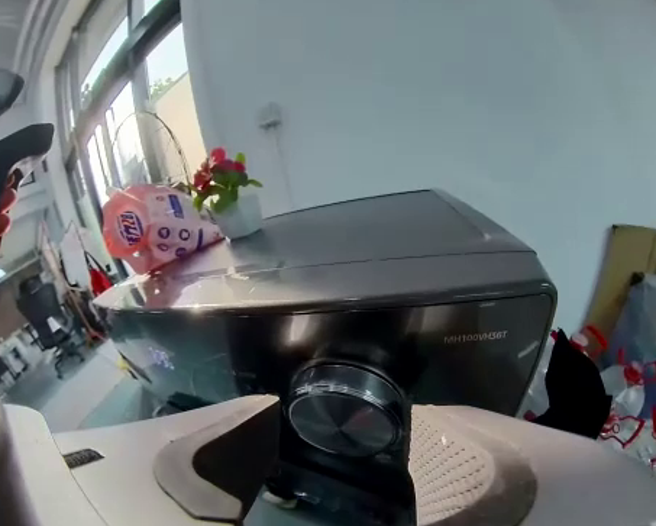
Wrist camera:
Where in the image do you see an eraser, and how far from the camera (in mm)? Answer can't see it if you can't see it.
can't see it
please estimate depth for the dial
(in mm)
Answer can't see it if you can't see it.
The depth is 84 millimetres.
